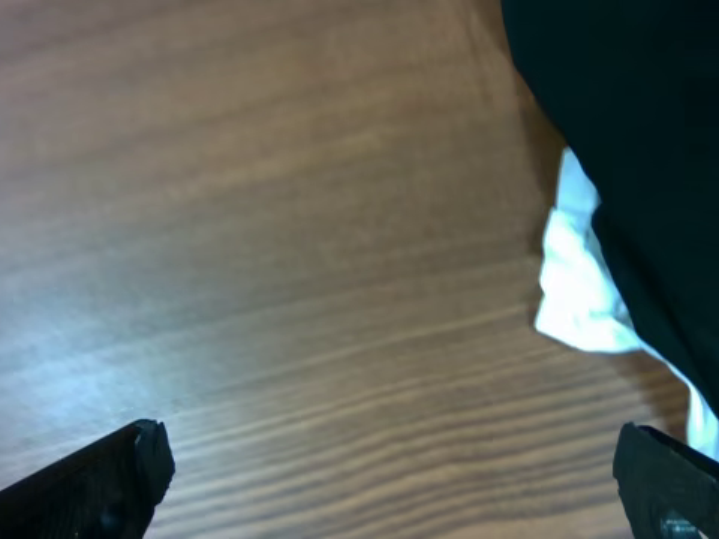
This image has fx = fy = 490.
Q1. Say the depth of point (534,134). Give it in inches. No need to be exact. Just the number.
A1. 11

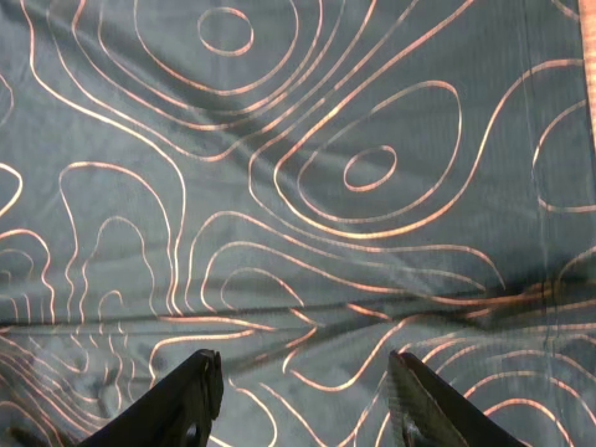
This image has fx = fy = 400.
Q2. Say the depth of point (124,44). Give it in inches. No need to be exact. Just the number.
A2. 8

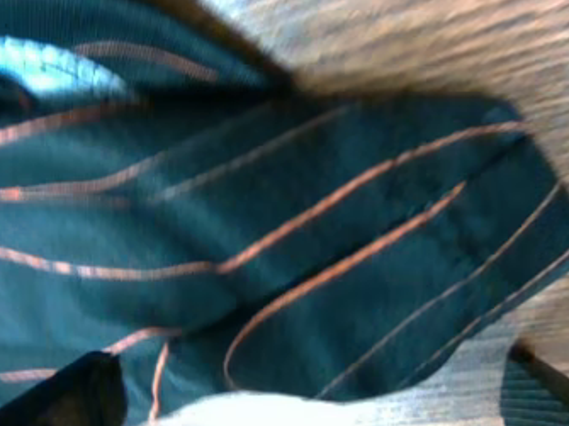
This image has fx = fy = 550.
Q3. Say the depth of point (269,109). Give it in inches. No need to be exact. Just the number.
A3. 3

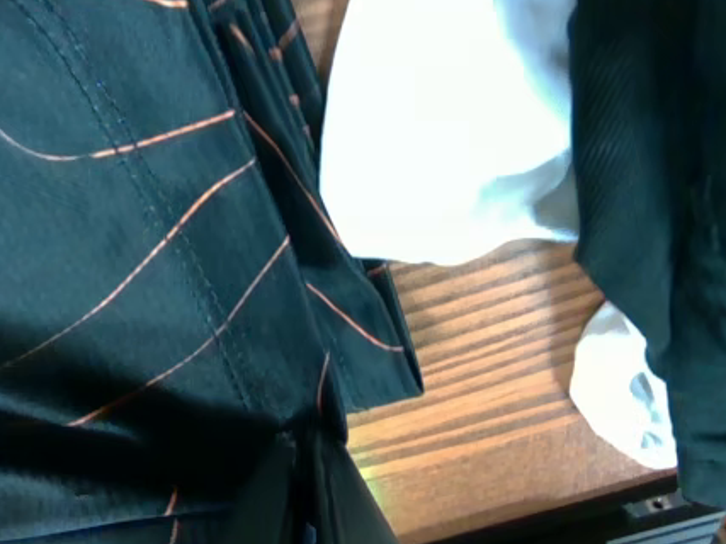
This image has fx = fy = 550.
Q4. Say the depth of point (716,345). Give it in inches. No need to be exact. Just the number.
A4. 5

